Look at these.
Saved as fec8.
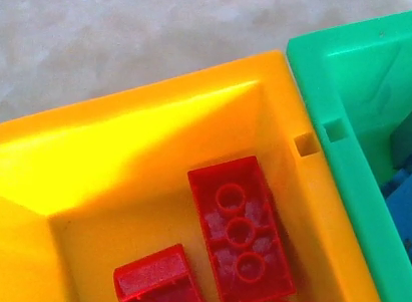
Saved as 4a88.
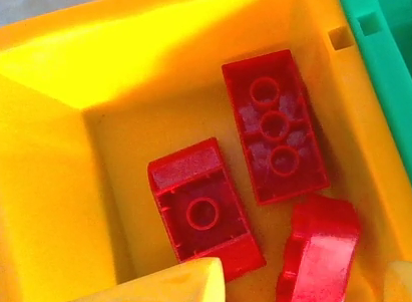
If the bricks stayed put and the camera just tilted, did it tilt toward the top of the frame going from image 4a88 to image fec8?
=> Yes
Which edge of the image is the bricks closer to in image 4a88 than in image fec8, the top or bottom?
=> Top
